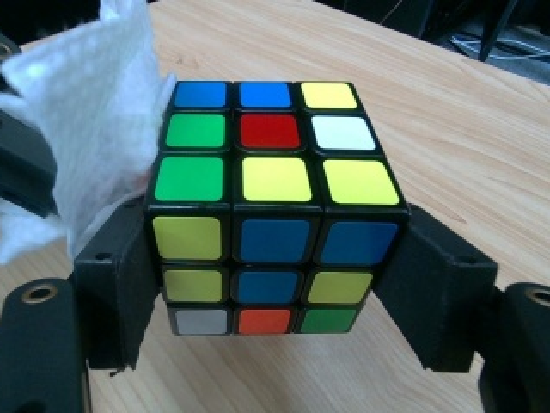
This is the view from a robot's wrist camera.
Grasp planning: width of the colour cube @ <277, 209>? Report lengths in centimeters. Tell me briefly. Around 5.0 cm across.
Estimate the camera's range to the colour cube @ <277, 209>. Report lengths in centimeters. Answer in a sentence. It's 7.0 cm away.
